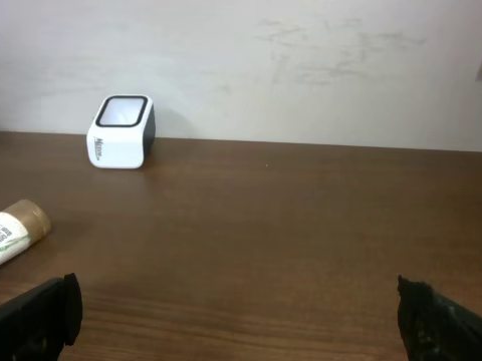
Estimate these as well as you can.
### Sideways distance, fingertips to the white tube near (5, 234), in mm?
Approximately 227 mm to the left.

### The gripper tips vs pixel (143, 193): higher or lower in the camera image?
The gripper tips are lower in the camera image.

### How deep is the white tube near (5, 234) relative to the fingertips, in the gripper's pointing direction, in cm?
19.8 cm more.

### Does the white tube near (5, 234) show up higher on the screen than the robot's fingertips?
Yes.

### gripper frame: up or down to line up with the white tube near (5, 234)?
It's down in the gripper's frame.

